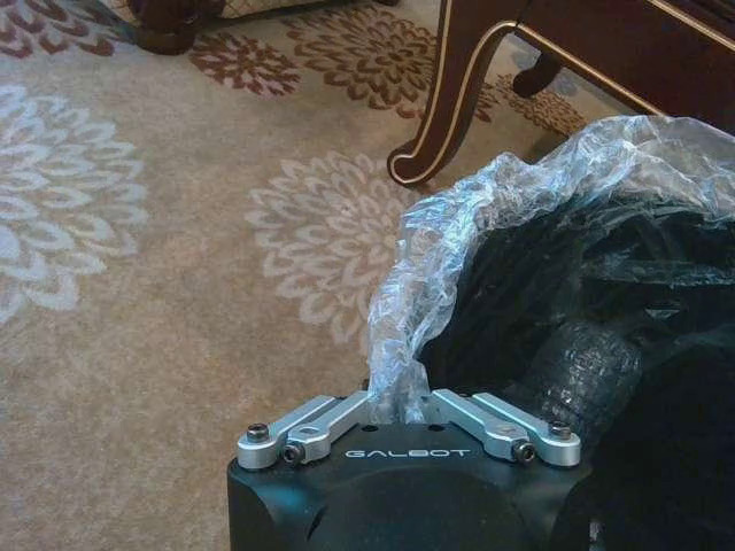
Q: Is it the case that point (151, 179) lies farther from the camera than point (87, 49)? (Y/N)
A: N.
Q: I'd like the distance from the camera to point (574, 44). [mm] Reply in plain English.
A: Estimated at 568 mm.
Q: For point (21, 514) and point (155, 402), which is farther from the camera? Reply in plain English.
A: That's point (155, 402).
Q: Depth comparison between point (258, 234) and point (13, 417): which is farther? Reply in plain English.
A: Point (258, 234) is more distant.
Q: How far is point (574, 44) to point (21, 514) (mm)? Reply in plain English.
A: Approximately 764 mm.
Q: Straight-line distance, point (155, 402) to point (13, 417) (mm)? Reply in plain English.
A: Best guess: 119 mm.
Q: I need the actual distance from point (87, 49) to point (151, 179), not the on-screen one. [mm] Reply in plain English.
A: Somewhere around 330 mm.
